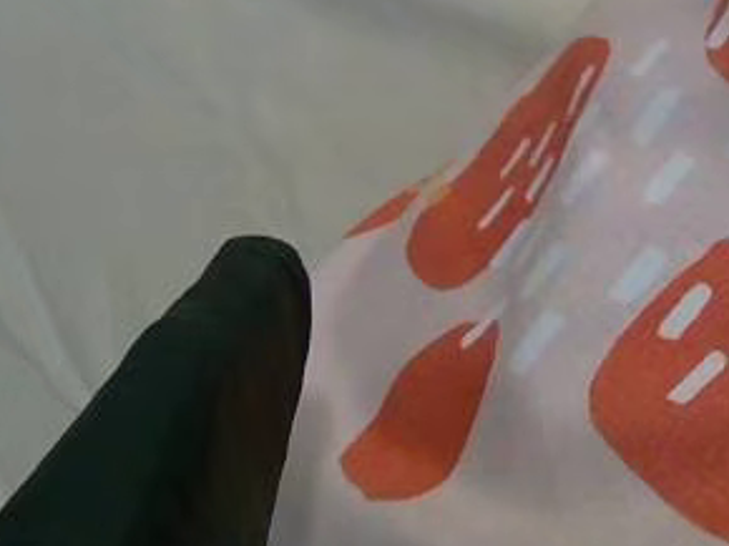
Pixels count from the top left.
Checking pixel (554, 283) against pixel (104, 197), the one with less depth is pixel (554, 283).
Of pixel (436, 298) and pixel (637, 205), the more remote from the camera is pixel (436, 298).
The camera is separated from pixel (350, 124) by 41.5 cm.
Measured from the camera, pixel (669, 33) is 14.1 cm away.
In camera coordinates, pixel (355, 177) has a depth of 40.5 cm.
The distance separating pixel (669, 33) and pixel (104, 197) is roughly 37.2 cm.
